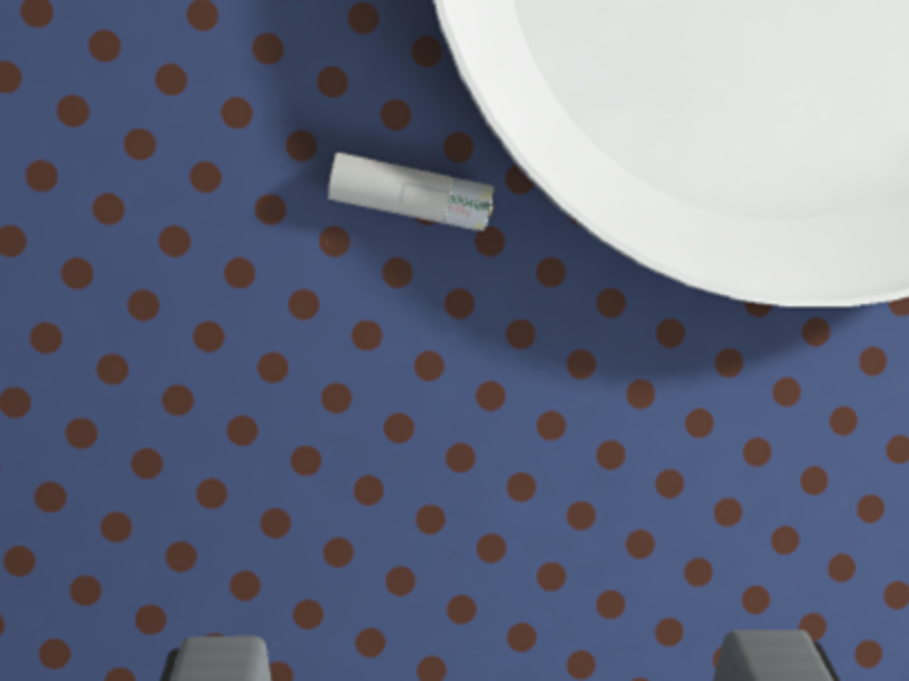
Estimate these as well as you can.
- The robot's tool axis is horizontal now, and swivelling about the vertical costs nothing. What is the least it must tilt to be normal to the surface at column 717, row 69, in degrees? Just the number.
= 90
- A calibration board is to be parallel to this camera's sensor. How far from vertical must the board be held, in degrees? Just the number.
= 83
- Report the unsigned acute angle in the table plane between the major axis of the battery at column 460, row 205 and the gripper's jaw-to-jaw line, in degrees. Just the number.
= 12
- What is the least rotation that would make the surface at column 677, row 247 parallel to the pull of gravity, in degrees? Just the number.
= 55
